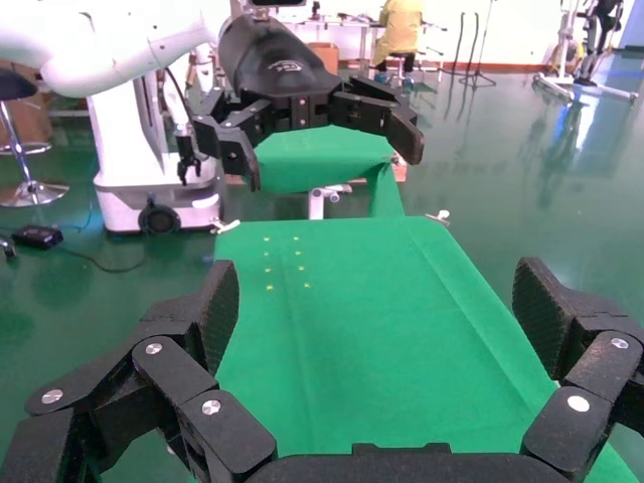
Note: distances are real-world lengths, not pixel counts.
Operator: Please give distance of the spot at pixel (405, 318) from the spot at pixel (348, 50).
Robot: 4.70 metres
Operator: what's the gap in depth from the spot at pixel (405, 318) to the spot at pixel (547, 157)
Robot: 2.29 metres
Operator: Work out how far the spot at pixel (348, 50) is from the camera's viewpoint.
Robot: 4.94 metres
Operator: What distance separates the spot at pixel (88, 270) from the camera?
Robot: 2.06 metres
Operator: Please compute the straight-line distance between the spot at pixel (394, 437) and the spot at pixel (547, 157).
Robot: 3.09 metres
